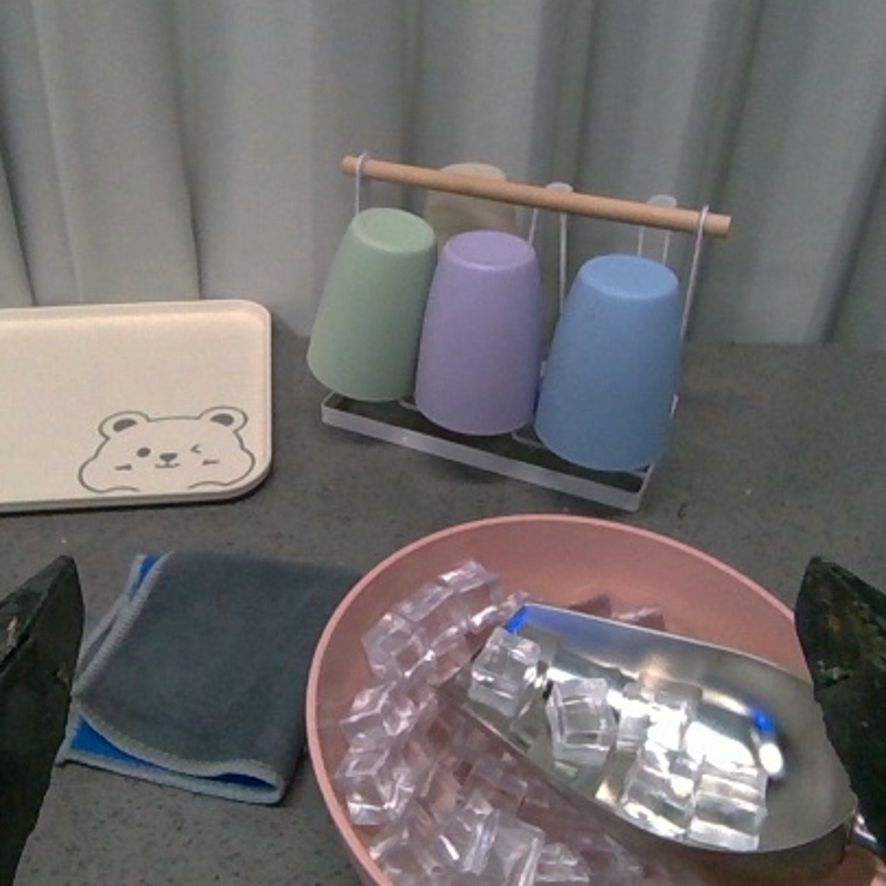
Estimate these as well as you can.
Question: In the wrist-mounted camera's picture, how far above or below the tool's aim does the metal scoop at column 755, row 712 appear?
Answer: 18.5 cm down

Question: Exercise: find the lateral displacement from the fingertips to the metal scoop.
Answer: 13.5 cm to the right

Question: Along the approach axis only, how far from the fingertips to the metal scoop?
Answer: 13.2 cm

